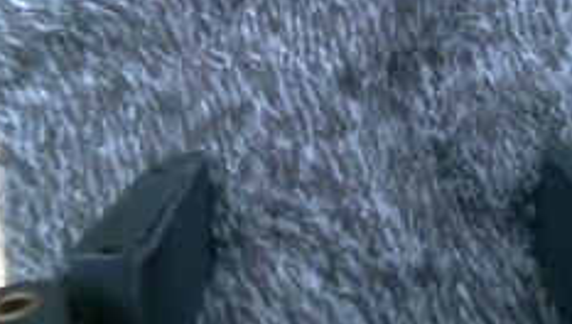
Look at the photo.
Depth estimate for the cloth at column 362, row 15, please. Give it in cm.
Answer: 10.8
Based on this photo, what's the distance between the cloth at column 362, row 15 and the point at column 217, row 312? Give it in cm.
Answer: 6.4
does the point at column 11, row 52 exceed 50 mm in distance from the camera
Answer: yes
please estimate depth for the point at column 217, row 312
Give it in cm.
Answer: 8.8
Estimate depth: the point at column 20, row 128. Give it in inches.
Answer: 4.1
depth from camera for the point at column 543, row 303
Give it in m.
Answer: 0.085
